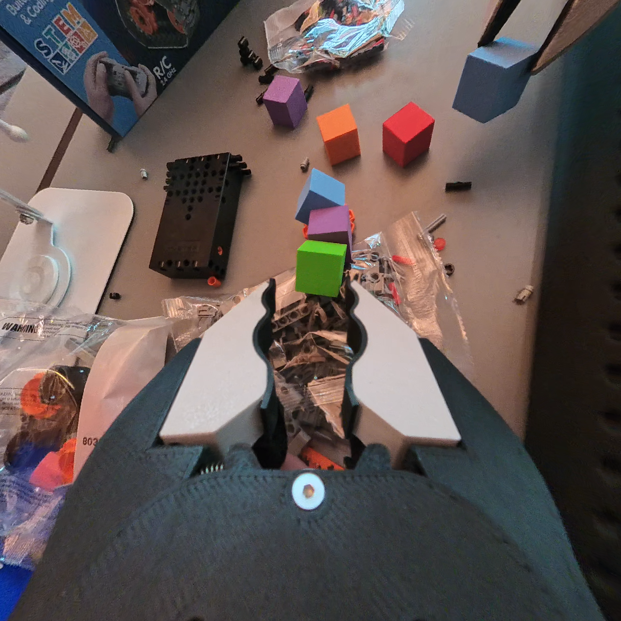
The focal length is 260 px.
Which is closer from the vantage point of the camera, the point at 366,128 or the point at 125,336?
the point at 125,336

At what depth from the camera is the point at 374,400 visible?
0.071m

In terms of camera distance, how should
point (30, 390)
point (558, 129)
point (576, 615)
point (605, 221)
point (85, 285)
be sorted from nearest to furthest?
point (576, 615)
point (605, 221)
point (558, 129)
point (30, 390)
point (85, 285)

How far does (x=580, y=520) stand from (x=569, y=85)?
260 mm

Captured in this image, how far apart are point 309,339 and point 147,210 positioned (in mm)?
225

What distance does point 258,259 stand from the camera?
21.7 centimetres

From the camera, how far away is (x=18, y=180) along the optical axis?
0.335 m

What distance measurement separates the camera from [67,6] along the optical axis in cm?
21.3

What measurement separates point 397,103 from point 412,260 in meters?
0.146

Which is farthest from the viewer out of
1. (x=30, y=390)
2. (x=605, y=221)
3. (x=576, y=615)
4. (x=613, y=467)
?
(x=30, y=390)

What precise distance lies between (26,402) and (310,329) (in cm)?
23.8

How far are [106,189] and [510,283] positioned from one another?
0.390 meters

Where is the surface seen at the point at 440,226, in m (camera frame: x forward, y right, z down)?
(0.185, 0.092, -0.060)

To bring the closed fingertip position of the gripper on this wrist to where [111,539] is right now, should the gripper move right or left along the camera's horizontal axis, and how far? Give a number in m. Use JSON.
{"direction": "left", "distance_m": 0.033}

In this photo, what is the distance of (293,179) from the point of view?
0.743ft

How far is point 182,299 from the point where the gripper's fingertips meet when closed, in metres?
0.107

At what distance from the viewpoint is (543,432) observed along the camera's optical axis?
13.5 centimetres

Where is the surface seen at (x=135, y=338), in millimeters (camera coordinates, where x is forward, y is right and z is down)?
(191, -129, 21)

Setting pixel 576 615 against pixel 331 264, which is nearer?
pixel 576 615

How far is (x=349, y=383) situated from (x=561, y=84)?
0.270 metres

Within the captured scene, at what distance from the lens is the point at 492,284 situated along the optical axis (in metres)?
0.168

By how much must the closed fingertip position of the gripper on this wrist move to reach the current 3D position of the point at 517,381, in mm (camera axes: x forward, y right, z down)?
(1, 121, 57)

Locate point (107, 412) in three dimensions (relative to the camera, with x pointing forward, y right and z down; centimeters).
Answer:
(17.6, -13.7, 6.9)

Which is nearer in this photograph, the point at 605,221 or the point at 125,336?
the point at 605,221

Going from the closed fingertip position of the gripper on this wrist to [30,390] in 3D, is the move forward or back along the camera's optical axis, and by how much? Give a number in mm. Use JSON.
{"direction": "forward", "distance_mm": 55}

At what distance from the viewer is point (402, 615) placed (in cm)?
3.6

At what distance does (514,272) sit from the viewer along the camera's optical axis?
166 millimetres
